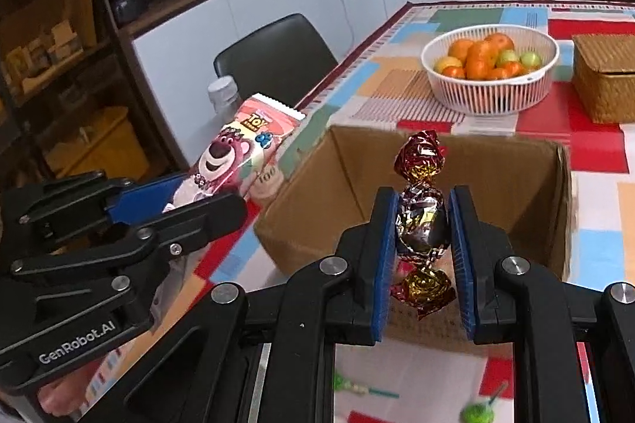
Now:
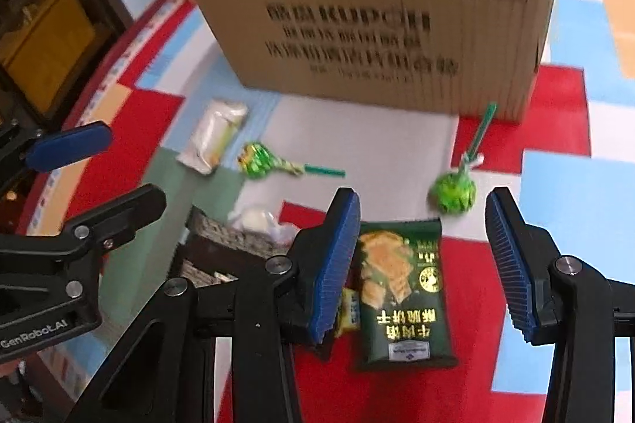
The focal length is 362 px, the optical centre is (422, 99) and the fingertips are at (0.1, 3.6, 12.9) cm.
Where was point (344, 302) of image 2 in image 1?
out of view
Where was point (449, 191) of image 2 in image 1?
[474, 418]
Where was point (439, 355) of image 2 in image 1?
out of view
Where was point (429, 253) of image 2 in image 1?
out of view
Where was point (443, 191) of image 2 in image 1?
[470, 418]
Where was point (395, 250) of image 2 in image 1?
out of view
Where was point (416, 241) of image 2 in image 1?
out of view
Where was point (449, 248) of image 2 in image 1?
out of view
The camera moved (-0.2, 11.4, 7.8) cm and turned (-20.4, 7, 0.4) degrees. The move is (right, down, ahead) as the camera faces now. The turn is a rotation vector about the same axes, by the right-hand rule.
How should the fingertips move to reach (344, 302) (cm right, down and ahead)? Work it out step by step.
Same point in image 1: out of view, so can't triangulate
Estimated depth ≈ 17.2 cm
Right of the camera ≈ -4.3 cm
Down from the camera ≈ 11.0 cm
From the fingertips = (right, down, depth) - fingertips = (-4.3, 11.0, 17.2) - (0.1, 3.6, 12.9) = (-4.4, 7.4, 4.3) cm
Between the fingers? no
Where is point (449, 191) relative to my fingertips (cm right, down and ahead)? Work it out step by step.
Same point in image 1: (474, 418)
Lens distortion: too large to triangulate
Estimated depth ≈ 20.2 cm
Right of the camera = (x - centre x) · depth / focal length = (449 - 422) · 20.2 / 362 = 1.5 cm
Down from the camera = (y - centre y) · depth / focal length = (191 - 99) · 20.2 / 362 = 5.1 cm
From the fingertips = (right, down, depth) - fingertips = (1.5, 5.1, 20.2) - (0.1, 3.6, 12.9) = (1.4, 1.5, 7.3) cm
Between the fingers? no
